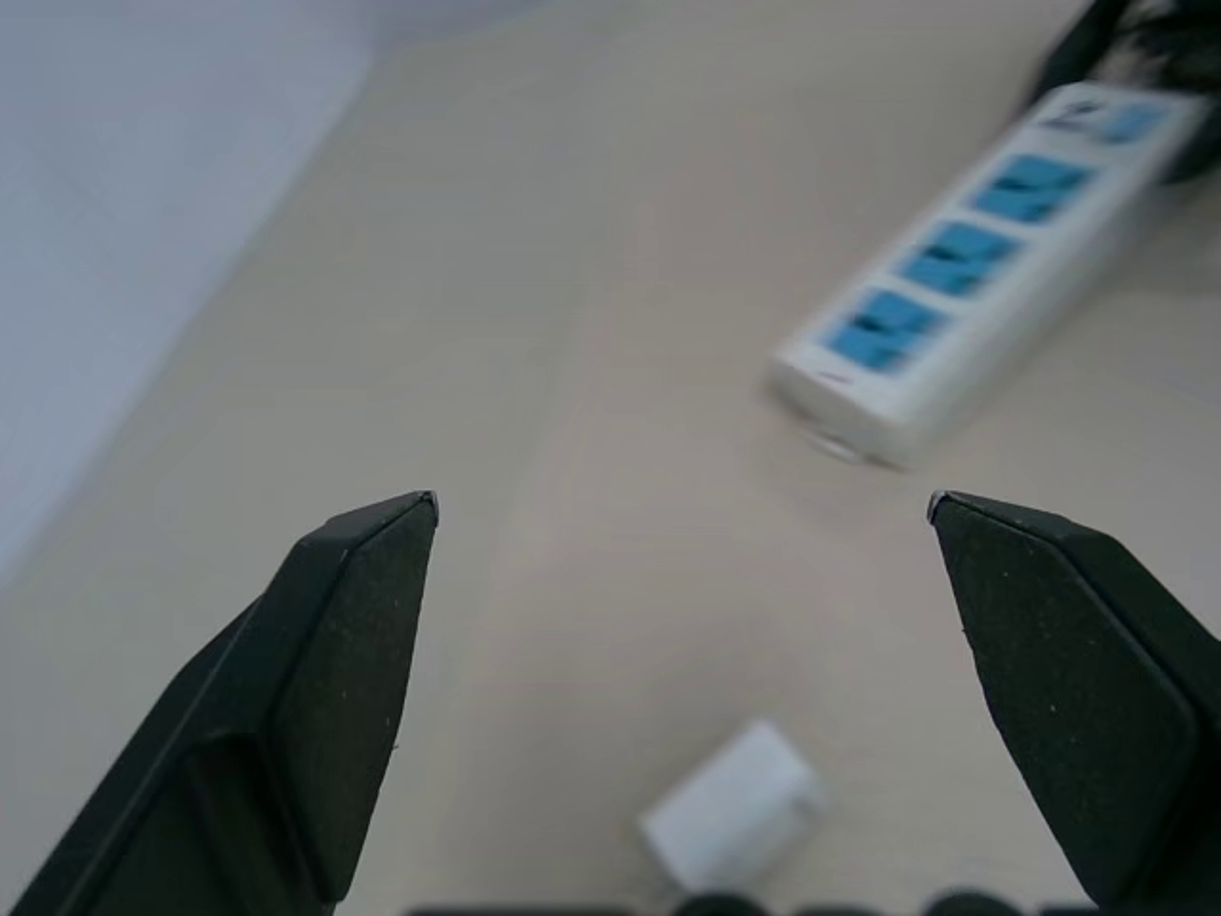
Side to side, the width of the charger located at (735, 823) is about three centimetres.
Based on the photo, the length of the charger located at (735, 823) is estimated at five centimetres.
